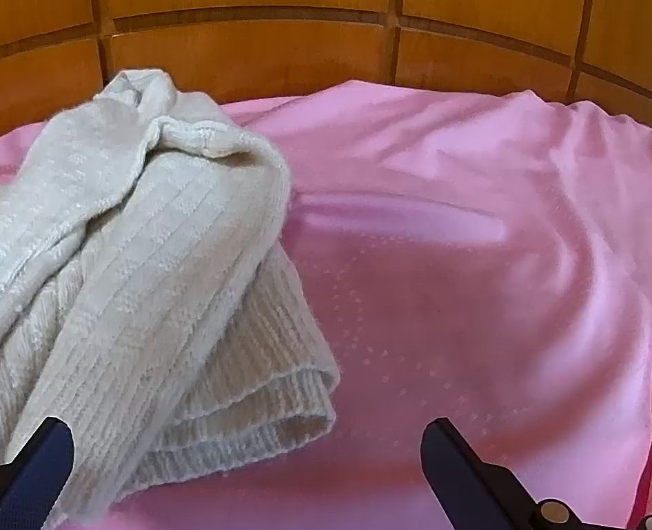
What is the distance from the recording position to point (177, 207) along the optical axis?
0.807 ft

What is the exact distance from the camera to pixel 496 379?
22.0cm

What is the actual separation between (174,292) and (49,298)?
0.248ft

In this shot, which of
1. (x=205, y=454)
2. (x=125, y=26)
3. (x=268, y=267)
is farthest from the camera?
(x=125, y=26)

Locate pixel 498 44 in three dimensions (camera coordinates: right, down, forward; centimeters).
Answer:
(27.1, -33.3, 54.4)

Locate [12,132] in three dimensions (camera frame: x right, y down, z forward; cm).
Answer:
(-37.7, -18.0, 40.7)

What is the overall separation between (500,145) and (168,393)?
45.9 centimetres

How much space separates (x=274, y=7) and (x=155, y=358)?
0.456m

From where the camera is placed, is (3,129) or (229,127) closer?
(229,127)

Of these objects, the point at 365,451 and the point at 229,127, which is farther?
the point at 229,127

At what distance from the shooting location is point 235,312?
19.5 centimetres

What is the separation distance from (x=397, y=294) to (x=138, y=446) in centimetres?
17.5

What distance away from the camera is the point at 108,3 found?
0.382 metres

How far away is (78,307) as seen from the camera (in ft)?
0.593

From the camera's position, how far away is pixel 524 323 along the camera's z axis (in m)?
0.256

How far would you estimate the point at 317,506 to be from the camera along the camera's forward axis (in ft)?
0.519

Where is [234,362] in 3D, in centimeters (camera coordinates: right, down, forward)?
(-3.9, 4.1, 17.5)

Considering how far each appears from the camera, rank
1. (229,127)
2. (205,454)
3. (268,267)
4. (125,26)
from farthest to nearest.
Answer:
1. (125,26)
2. (229,127)
3. (268,267)
4. (205,454)

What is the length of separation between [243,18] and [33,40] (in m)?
0.260

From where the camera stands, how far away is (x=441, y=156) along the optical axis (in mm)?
419

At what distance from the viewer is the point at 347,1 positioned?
18.28 inches

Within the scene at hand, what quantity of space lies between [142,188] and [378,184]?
0.195 meters

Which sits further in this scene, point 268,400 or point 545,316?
point 545,316
